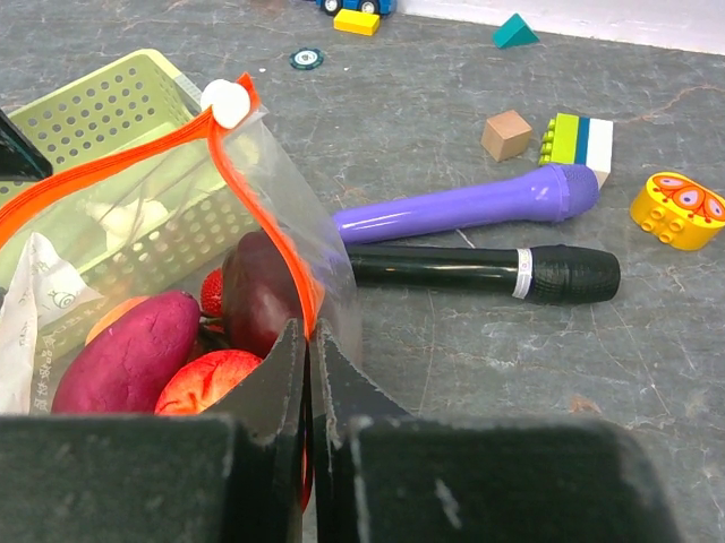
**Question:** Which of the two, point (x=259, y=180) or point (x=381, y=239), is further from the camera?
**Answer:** point (x=381, y=239)

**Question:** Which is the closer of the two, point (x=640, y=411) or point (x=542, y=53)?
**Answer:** point (x=640, y=411)

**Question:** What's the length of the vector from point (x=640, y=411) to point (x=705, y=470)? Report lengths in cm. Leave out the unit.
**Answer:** 4.7

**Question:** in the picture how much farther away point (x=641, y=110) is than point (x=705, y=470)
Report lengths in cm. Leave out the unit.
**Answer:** 18.0

